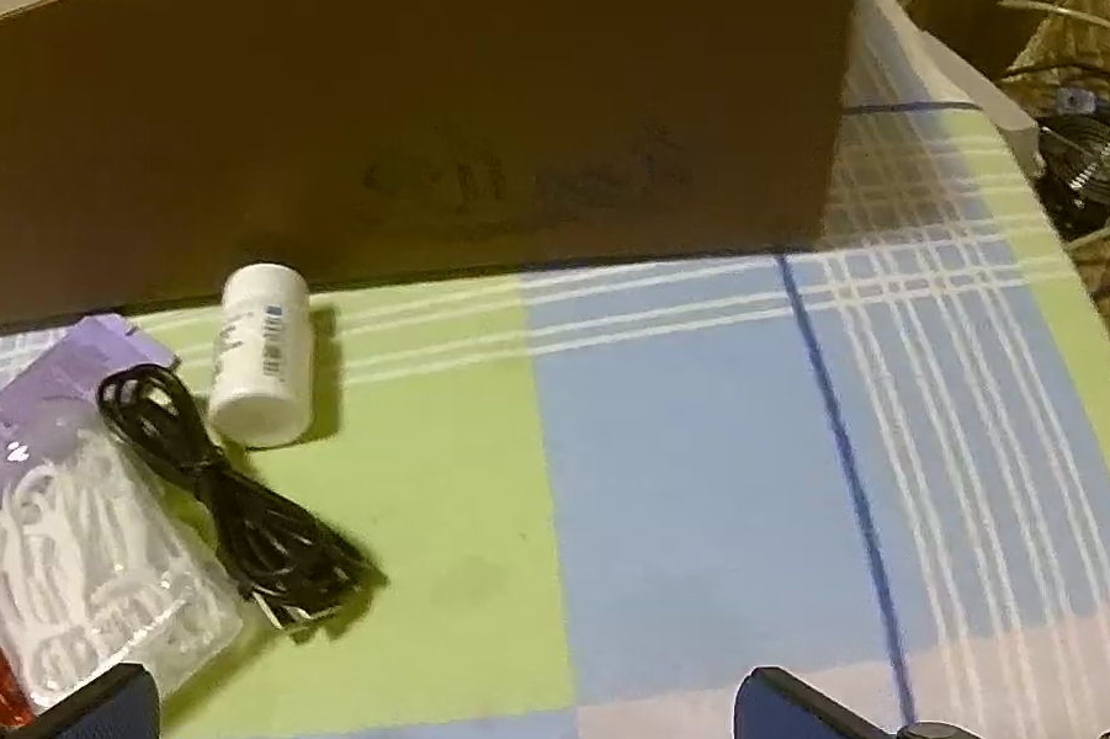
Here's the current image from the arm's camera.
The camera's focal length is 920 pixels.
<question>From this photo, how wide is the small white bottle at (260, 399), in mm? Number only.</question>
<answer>26</answer>
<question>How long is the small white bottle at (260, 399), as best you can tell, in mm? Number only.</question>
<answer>52</answer>
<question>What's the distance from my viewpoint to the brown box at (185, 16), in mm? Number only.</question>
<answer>183</answer>
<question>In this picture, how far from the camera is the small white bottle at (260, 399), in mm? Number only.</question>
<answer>234</answer>
